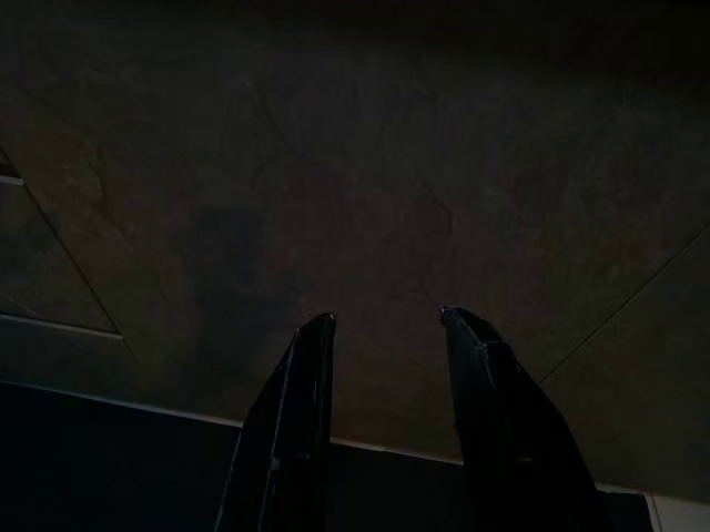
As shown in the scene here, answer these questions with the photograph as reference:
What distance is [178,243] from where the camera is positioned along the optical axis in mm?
384

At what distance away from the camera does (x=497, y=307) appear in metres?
0.385

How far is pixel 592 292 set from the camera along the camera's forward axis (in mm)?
363

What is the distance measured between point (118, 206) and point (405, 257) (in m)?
0.236

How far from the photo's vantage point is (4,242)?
1.392 feet

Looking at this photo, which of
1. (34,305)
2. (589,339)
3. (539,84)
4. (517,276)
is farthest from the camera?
(34,305)

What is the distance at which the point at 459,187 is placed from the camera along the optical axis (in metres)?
0.296

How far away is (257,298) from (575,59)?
0.320 m

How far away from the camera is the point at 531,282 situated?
358 mm

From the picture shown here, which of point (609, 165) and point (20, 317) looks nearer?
point (609, 165)

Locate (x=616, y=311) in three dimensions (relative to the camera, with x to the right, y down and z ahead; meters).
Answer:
(0.223, 0.049, 0.381)

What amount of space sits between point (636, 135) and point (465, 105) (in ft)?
0.335

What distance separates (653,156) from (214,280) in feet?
1.166

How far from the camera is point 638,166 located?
27.4 centimetres

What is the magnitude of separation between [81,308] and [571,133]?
0.520 metres

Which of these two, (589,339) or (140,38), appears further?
(589,339)

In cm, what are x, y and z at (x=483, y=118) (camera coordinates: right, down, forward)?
(7.5, -8.1, 26.3)

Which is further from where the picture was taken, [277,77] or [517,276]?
[517,276]

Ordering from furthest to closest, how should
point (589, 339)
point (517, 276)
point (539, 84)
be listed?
point (589, 339)
point (517, 276)
point (539, 84)

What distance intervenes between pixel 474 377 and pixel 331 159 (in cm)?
22.4

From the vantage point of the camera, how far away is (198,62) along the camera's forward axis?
0.259m

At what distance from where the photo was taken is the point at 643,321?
1.266 ft

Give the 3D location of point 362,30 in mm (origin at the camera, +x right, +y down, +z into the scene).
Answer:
(3, -117, 232)
